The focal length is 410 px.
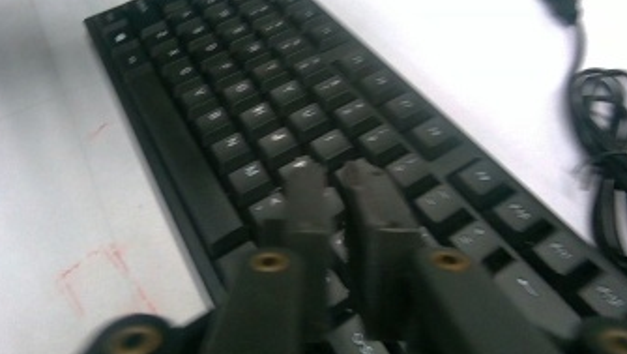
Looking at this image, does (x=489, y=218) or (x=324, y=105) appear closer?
(x=489, y=218)

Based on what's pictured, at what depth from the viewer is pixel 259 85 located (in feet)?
0.664

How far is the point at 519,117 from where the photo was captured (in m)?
0.214

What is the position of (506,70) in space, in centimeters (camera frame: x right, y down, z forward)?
(10.9, -6.0, 23.3)

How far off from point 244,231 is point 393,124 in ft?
0.272

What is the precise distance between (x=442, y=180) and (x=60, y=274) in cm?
16.4

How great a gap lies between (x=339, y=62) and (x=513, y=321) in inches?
6.67

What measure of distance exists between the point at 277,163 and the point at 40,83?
0.165 metres

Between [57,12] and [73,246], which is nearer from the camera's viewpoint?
[73,246]

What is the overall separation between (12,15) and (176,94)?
17.1cm

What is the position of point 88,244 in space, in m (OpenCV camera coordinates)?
(-0.099, 0.030, 0.174)

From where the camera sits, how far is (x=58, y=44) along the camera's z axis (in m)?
0.252

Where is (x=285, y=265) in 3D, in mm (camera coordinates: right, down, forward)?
(-5, 15, 70)

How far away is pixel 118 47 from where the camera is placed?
0.222 meters

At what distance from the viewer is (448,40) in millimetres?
248

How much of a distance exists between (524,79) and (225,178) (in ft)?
0.571

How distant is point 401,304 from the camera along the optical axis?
78 mm

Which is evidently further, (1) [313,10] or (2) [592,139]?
(1) [313,10]

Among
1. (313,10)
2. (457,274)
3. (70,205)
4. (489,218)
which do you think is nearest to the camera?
(457,274)

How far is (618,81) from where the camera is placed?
8.43 inches

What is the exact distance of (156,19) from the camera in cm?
23.5

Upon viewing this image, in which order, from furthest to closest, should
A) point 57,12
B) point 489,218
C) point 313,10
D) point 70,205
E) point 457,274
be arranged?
point 57,12 → point 313,10 → point 70,205 → point 489,218 → point 457,274

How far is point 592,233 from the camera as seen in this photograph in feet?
0.574
